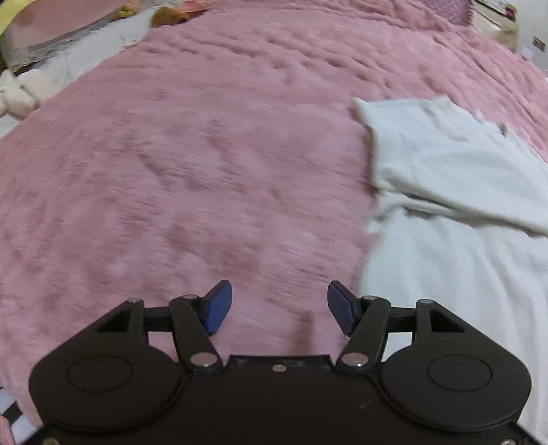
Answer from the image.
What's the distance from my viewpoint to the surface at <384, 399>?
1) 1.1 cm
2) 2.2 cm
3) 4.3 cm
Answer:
3) 4.3 cm
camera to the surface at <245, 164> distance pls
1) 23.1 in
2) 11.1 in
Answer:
2) 11.1 in
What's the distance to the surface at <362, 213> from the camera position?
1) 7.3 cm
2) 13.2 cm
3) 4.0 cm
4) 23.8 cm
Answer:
4) 23.8 cm
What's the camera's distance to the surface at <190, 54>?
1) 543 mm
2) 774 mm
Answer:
1) 543 mm
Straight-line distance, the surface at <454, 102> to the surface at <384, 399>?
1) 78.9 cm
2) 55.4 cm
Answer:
2) 55.4 cm
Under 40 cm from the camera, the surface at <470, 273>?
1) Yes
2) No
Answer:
1) Yes
